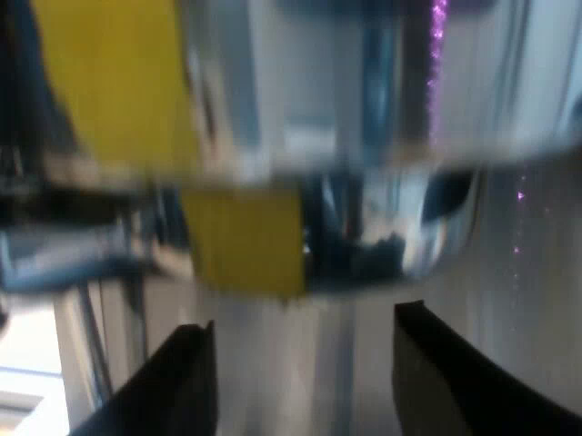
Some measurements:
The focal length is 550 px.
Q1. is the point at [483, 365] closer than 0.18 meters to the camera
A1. yes

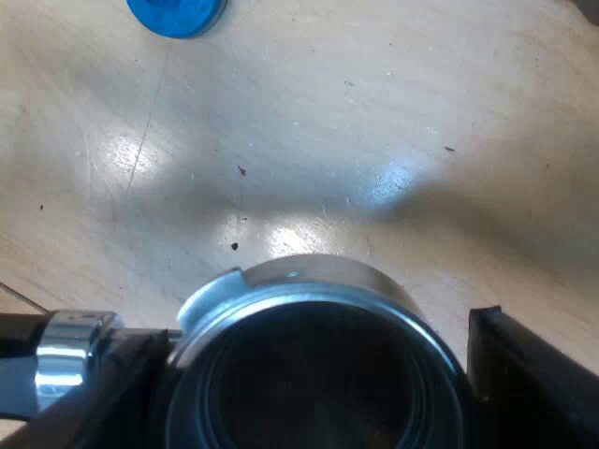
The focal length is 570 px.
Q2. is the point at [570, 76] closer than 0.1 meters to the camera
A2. no

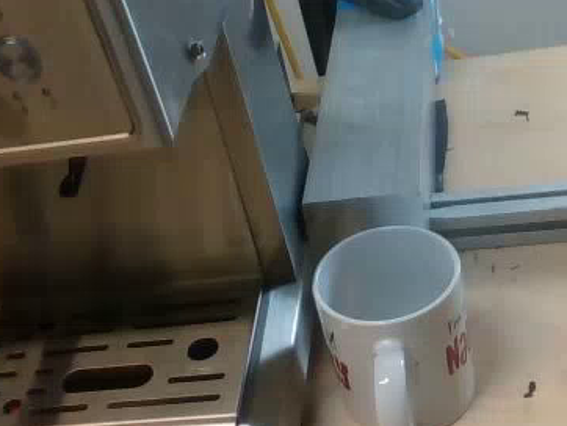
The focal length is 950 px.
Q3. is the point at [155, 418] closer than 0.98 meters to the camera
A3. yes

